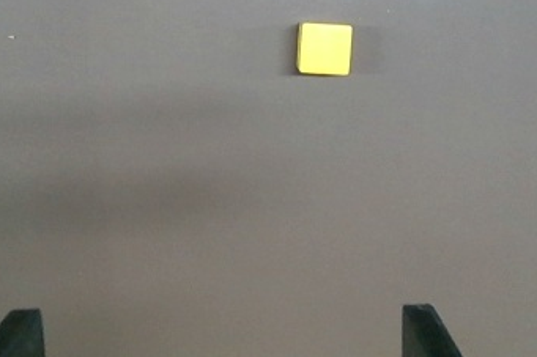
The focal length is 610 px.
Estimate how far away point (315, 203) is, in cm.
68.3
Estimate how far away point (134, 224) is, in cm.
68.6
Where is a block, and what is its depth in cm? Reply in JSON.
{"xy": [325, 44], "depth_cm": 61.9}
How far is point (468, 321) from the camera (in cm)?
70.0
